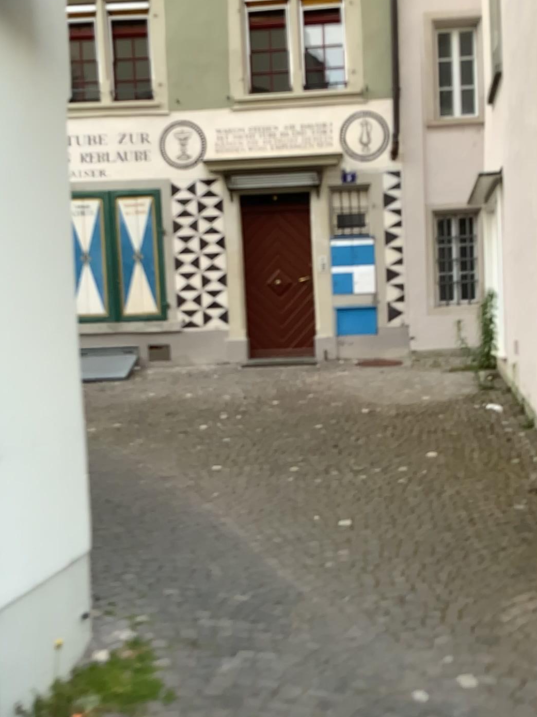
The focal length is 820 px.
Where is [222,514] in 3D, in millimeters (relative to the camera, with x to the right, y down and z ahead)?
(-277, 944, 4970)

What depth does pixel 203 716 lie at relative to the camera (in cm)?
268

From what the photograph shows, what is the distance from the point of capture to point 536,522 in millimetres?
4482

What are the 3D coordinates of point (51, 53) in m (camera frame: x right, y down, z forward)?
(-0.77, -1.09, 2.92)

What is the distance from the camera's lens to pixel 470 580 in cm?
383

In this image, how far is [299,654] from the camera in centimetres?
317

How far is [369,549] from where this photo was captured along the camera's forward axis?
431 cm

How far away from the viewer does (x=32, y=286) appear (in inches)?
108

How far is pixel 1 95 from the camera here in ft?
8.35

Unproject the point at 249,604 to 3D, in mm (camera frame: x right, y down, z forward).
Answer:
(-83, 1092, 3663)

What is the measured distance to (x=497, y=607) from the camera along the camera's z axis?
3.54 meters

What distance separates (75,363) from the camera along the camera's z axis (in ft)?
9.83

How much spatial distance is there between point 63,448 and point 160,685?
0.86 metres
